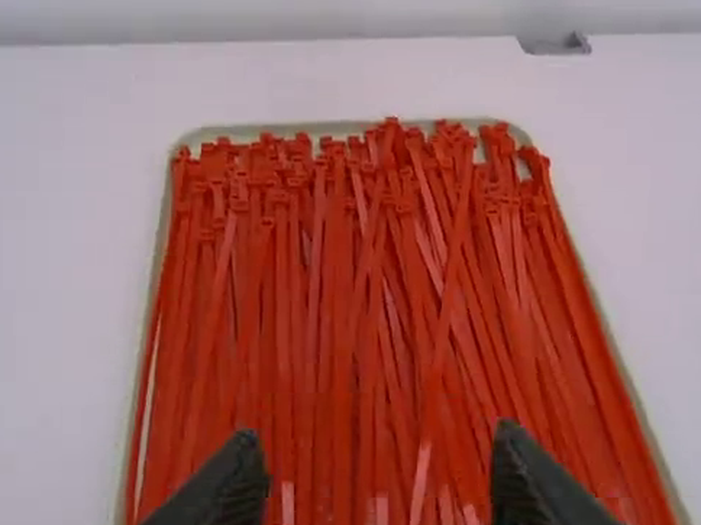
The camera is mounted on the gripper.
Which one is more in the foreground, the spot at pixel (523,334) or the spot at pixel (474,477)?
the spot at pixel (474,477)
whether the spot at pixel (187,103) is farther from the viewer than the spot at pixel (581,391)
yes
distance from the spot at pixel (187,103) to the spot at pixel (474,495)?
34.8cm
